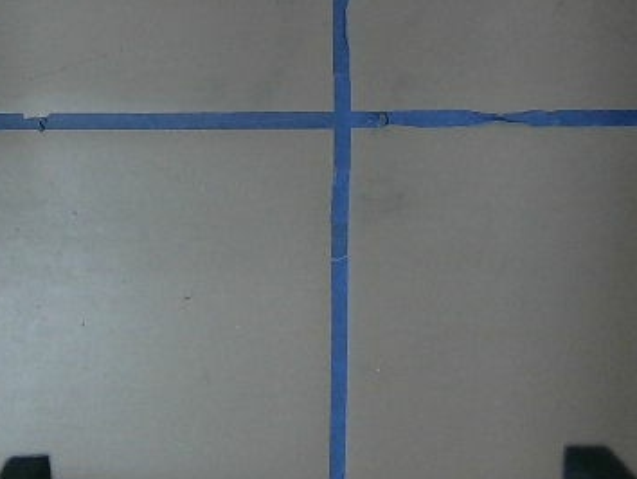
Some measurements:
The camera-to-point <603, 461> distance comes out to 144 millimeters.
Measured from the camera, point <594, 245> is 516 millimeters away.
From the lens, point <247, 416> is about 533 millimeters away.
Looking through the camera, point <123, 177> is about 494 millimeters away.
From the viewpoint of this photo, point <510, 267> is 517 millimeters away.
